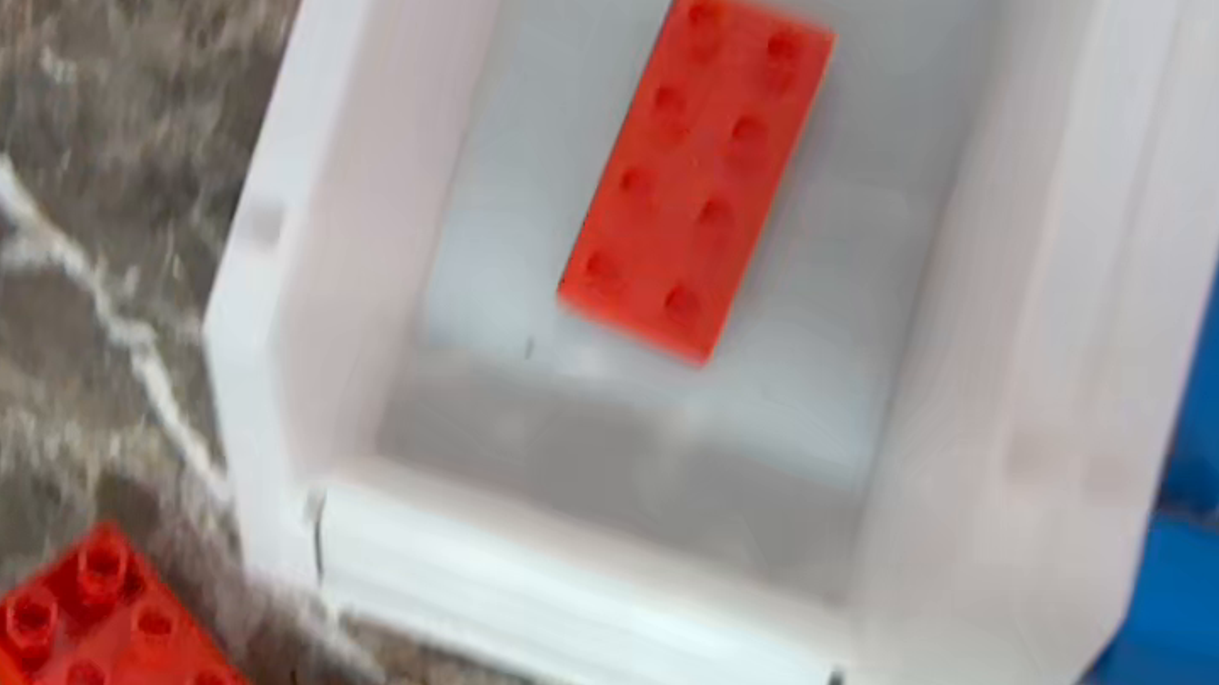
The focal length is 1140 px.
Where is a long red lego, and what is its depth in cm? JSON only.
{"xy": [733, 73], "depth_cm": 21.8}
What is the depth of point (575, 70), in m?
0.242
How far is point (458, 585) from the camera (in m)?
0.198
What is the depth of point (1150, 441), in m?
0.148
